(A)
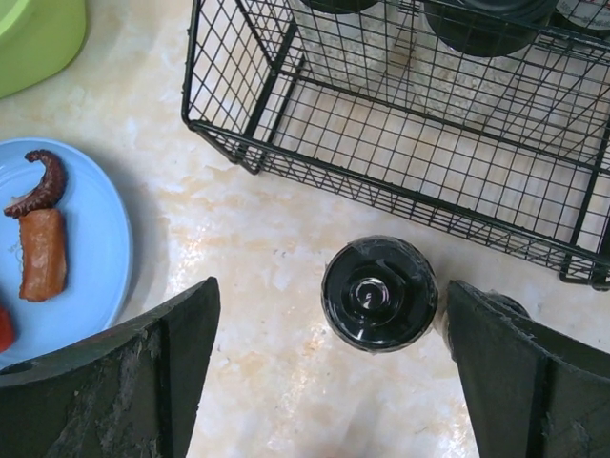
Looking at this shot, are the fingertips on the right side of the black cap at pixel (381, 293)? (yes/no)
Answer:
No.
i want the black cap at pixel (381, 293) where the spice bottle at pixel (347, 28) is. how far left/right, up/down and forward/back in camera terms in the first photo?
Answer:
Left: 1.3cm, up: 13.6cm, forward: 5.4cm.
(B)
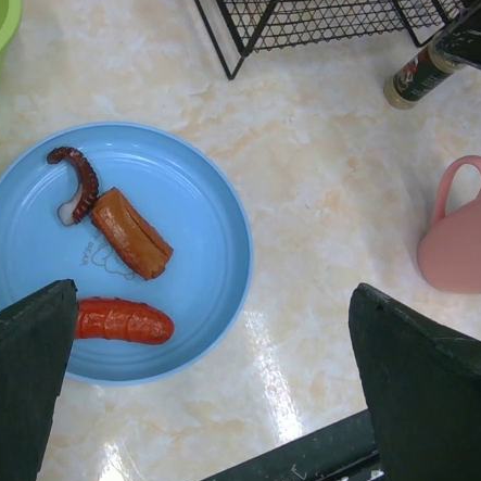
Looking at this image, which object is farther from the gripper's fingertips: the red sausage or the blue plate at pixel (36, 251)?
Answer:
The blue plate.
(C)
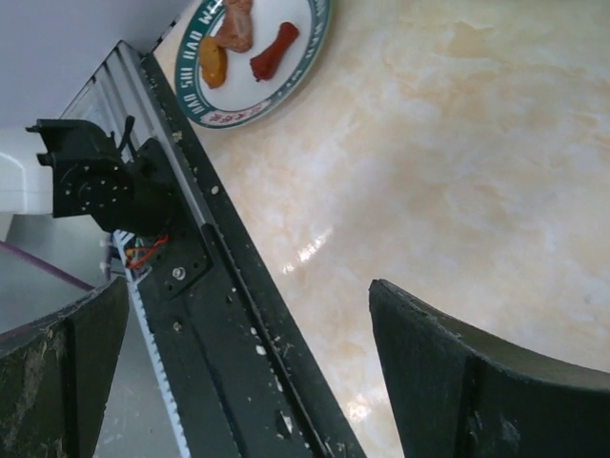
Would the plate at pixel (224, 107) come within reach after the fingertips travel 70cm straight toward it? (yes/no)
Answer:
Yes.
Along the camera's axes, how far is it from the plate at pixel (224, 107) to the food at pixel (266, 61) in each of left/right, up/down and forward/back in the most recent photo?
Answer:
Right: 4.4cm, up: 3.3cm, back: 3.9cm.
